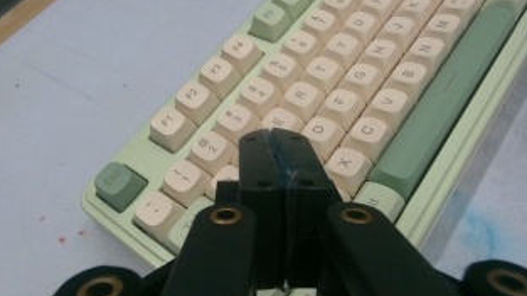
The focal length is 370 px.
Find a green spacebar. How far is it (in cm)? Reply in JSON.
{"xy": [406, 160], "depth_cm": 14.8}
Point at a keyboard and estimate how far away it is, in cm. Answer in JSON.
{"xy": [372, 66], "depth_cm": 17.9}
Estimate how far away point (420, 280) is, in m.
0.061
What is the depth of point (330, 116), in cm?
16.9
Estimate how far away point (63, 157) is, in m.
0.239
